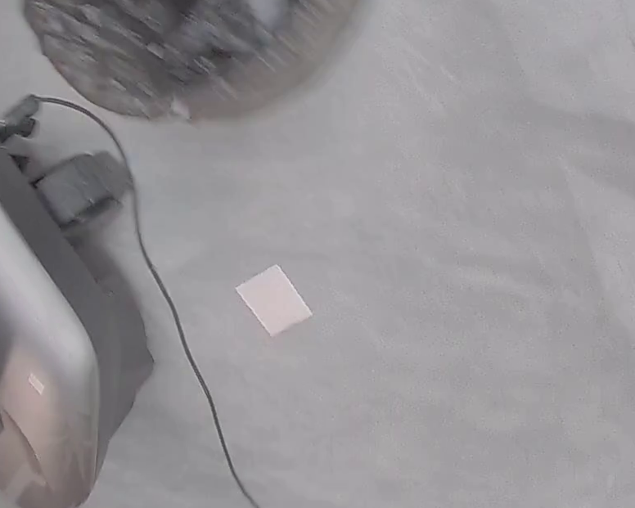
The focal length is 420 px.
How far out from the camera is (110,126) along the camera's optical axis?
0.554 meters

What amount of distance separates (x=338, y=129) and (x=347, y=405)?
397mm

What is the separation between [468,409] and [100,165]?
59.8cm

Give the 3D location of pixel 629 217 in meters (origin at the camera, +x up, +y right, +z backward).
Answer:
(0.056, 0.369, -0.423)

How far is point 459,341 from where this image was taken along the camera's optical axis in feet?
1.789

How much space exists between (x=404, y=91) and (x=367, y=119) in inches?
2.02

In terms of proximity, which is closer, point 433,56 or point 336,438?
point 433,56

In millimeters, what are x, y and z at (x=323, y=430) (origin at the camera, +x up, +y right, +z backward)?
(-281, -1, -664)

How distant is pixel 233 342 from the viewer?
24.90 inches

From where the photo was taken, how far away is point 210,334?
2.087 ft

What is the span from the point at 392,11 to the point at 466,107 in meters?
0.129

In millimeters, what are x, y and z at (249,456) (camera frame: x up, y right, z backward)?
(-349, -137, -728)

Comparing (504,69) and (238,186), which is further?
(238,186)

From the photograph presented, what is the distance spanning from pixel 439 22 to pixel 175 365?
0.600 metres

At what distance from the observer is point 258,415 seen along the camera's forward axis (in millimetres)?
681

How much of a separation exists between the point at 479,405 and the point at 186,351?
454mm

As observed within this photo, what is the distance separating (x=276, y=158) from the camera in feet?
1.689

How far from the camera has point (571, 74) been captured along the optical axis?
390 millimetres

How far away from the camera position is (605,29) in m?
0.361

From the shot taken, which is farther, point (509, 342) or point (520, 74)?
point (509, 342)

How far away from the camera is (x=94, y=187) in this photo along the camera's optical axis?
1.622ft
